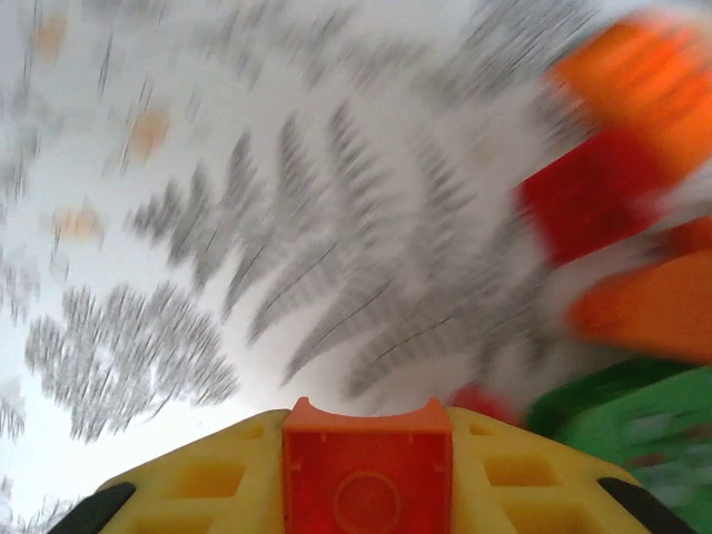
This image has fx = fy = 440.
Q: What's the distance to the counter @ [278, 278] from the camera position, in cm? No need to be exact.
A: 16
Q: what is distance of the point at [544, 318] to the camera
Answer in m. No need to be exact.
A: 0.15
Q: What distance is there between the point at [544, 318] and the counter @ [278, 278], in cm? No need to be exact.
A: 10
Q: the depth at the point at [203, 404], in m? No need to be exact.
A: 0.15
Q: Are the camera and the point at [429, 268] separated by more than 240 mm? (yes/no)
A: No
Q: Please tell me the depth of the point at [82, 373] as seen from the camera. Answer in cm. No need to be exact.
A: 15
